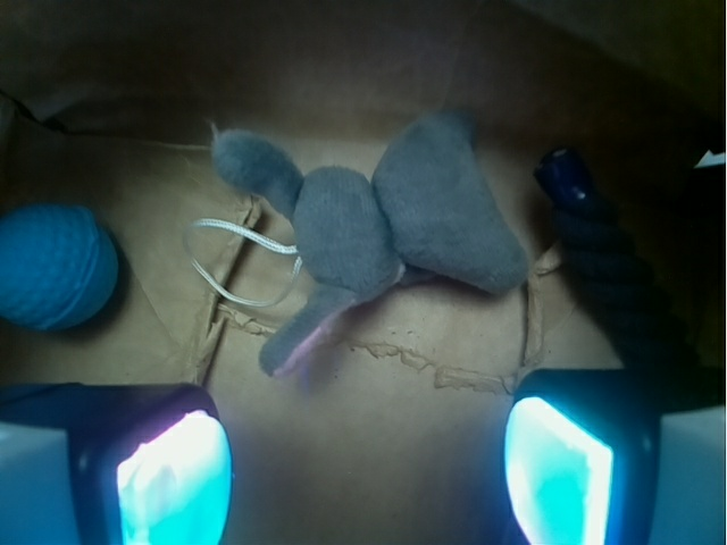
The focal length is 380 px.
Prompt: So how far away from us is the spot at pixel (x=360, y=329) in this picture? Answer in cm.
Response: 13 centimetres

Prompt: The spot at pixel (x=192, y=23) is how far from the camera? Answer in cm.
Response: 11 centimetres

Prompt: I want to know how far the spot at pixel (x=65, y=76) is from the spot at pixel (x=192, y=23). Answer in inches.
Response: 2 inches

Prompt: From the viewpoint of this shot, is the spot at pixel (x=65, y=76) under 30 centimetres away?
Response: yep

